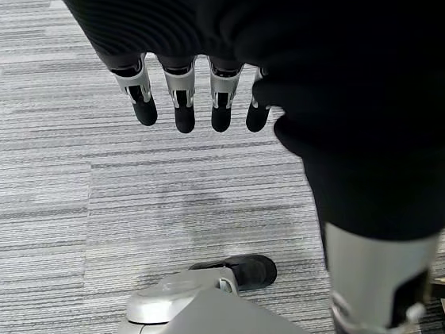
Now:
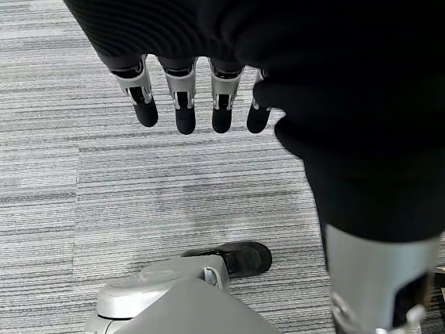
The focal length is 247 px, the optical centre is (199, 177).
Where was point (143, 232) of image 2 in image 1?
[151, 246]
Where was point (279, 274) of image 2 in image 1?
[284, 286]
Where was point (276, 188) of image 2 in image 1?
[279, 202]
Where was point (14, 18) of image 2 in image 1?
[30, 43]
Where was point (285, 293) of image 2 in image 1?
[291, 306]
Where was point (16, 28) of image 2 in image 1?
[32, 52]
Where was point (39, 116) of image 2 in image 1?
[53, 134]
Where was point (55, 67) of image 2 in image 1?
[69, 88]
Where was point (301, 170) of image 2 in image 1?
[302, 183]
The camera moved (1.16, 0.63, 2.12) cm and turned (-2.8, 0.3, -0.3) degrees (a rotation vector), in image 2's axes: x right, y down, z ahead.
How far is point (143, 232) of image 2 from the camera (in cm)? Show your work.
Same point in image 1: (151, 246)
Lens distortion: small
With the camera's turn undone = (151, 246) rotated by (2.8, -0.3, 0.3) degrees = (150, 233)
Parallax in x = 150 - 143 = 7 px, too small to triangulate
Depth by eye ≈ 47.8 cm
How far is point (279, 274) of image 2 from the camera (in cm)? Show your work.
Same point in image 1: (284, 286)
Lens distortion: small
With the camera's turn undone = (284, 286) rotated by (2.8, -0.3, 0.3) degrees = (280, 272)
Parallax in y = 272 - 274 = -2 px, too small to triangulate
Depth by eye ≈ 46.5 cm
